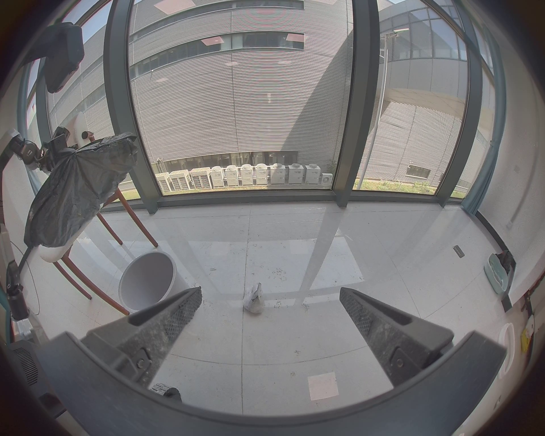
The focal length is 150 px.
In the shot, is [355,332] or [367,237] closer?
[355,332]

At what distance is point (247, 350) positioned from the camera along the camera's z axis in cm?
40.4

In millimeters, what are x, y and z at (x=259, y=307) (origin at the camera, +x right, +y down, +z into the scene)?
(-46, 342, 510)

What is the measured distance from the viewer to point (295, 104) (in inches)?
29.46

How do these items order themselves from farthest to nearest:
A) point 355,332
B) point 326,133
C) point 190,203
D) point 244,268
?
point 190,203 → point 326,133 → point 244,268 → point 355,332

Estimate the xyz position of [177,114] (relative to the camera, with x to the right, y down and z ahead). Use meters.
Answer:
(-0.605, -0.670, 0.728)

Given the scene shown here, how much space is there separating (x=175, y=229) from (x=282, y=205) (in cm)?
74.4

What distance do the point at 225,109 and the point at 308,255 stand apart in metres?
0.969

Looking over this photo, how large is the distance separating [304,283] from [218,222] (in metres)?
0.618

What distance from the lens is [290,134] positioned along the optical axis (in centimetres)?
86.2

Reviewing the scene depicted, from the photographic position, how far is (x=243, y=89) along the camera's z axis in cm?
68.2

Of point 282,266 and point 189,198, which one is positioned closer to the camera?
point 282,266

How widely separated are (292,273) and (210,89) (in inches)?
43.97

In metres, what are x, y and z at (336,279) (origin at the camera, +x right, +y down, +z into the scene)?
(0.299, 0.278, 0.612)

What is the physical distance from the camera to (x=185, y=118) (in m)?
0.751

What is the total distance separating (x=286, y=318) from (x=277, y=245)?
1.188 feet

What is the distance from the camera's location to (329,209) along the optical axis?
3.258 ft

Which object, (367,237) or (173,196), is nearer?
(367,237)

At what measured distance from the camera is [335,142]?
0.891 m

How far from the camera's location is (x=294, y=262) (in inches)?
26.99

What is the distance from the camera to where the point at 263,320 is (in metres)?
0.491

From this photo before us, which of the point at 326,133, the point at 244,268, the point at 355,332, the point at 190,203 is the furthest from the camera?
the point at 190,203

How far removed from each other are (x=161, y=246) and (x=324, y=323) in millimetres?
934
